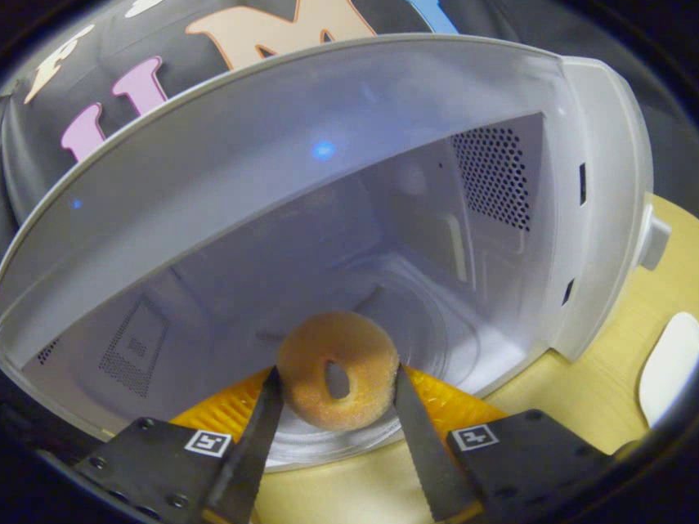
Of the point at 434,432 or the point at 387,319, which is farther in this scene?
the point at 387,319

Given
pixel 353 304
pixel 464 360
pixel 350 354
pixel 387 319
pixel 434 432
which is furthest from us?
pixel 353 304

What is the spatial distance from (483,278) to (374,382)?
0.120 meters

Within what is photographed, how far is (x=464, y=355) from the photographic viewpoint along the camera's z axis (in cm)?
17.4

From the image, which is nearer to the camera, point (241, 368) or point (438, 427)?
point (438, 427)

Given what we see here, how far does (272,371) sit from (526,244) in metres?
0.158

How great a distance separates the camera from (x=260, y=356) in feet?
0.746

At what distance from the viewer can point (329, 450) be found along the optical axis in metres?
0.141

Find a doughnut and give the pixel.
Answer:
[337,368]

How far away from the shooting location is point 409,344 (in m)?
0.200

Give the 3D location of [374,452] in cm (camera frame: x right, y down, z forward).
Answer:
(2.2, 16.3, 14.6)

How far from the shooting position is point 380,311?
244mm

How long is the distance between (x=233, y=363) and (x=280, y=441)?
0.360 feet

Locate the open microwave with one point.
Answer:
(381,230)

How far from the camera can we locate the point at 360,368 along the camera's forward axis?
0.115m

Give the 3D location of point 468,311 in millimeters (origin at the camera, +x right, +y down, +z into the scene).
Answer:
(105, 49, 208)

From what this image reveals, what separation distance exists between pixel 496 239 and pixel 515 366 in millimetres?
109

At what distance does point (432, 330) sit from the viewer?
0.672ft

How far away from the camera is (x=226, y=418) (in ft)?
0.245
